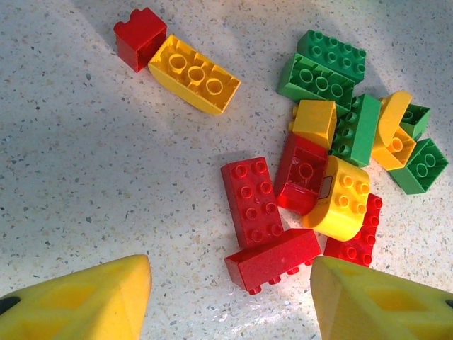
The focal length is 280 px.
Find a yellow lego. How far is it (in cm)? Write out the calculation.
Location: (181, 70)
Edge pixels: (156, 52), (228, 102)
Size in the image = sqrt((228 - 156)**2 + (102 - 52)**2) = 88 px
True size ~ 6.4 cm
Distance = focal length * true size / size in the image = 280 * 6.4 / 88 = 20.4 cm
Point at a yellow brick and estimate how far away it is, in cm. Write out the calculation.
Location: (315, 116)
Edge pixels: (309, 139), (317, 100)
Size in the image = sqrt((317 - 309)**2 + (139 - 100)**2) = 40 px
True size ~ 3.4 cm
Distance = focal length * true size / size in the image = 280 * 3.4 / 40 = 23.8 cm
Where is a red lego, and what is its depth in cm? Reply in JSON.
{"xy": [140, 37], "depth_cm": 18.9}
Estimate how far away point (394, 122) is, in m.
0.243
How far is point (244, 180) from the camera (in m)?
0.207
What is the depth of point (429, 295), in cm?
6.4
